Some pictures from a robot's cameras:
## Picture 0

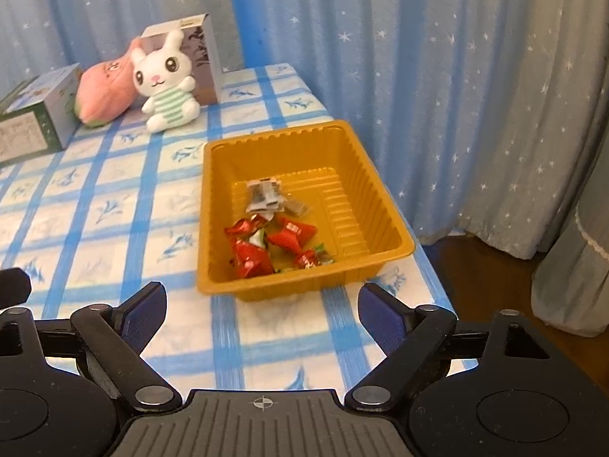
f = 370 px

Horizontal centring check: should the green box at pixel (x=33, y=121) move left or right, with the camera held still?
right
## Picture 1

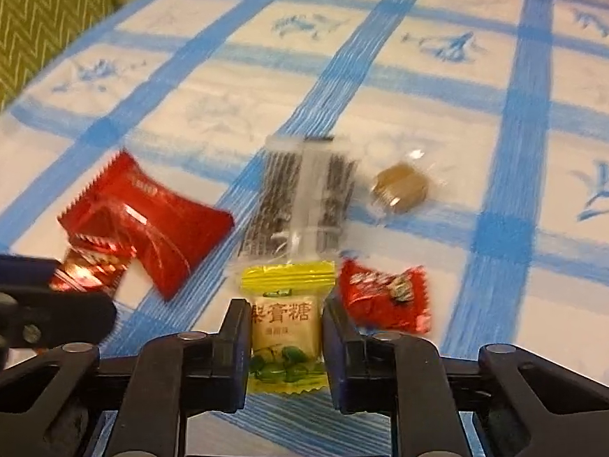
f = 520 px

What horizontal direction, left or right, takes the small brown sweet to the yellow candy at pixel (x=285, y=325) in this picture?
left
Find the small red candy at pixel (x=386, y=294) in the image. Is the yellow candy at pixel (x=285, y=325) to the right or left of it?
left
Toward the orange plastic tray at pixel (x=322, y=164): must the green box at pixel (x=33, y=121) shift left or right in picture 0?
right
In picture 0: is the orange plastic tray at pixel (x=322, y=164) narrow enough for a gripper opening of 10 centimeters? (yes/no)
no
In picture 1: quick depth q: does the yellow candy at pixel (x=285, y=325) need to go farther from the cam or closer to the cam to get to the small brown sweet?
farther
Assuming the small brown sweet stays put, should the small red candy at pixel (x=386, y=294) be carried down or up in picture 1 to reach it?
up
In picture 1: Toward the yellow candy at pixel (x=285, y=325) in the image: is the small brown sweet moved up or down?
down
